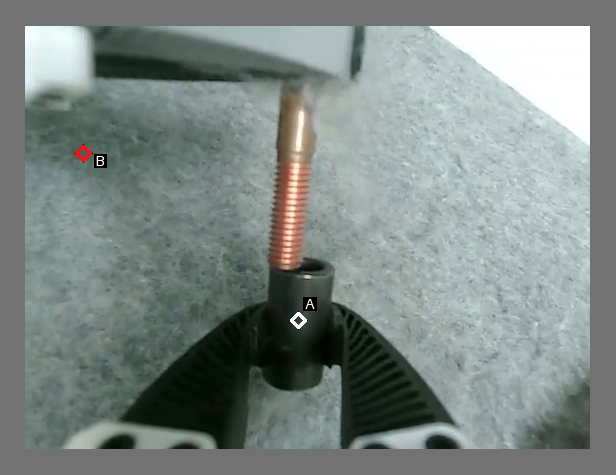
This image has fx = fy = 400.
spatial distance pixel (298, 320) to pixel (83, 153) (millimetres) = 166
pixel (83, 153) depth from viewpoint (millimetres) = 208
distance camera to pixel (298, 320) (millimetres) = 112
